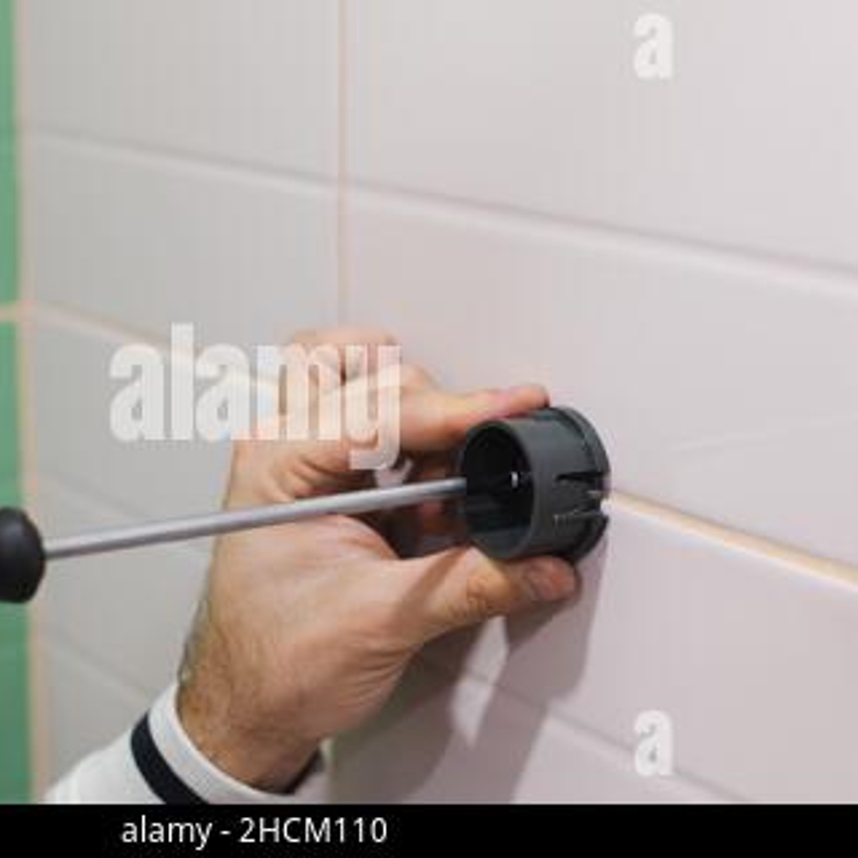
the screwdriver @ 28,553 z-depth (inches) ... 28.4
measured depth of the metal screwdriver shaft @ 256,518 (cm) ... 77.8
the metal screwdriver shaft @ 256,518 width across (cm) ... 0.6
